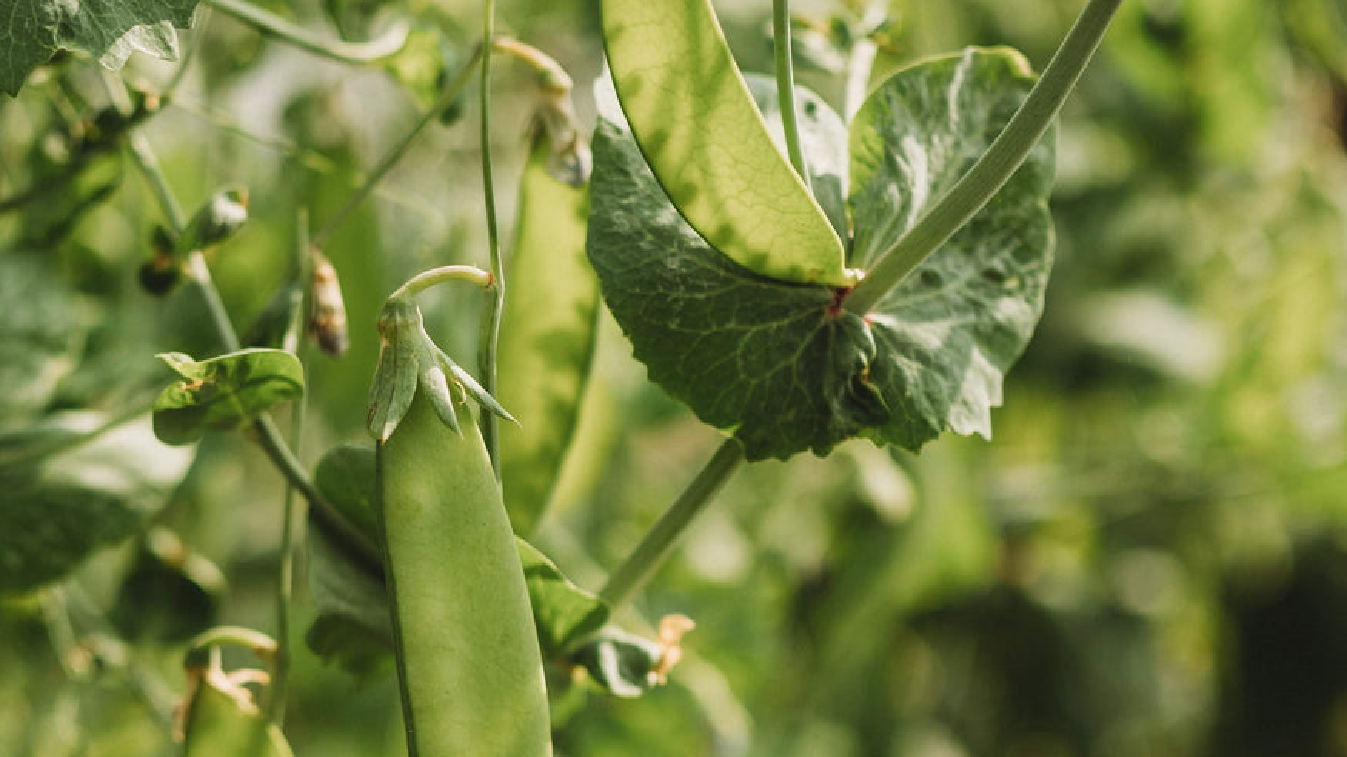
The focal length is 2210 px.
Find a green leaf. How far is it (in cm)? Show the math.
Location: (804, 330)
Opposite edges: (635, 351), (1049, 211)
Apparent size = √((1049 − 635)² + (351 − 211)²) = 437 px
Physical size ≈ 5.0 cm
Distance = focal length × physical size / apparent size = 2210 × 5.0 / 437 = 25.3 cm
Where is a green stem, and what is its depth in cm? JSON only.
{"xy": [485, 174], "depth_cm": 24.0}
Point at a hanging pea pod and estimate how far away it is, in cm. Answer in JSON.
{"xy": [459, 653], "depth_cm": 23.9}
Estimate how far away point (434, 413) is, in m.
0.236
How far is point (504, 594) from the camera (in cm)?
23.8
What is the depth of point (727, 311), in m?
0.251
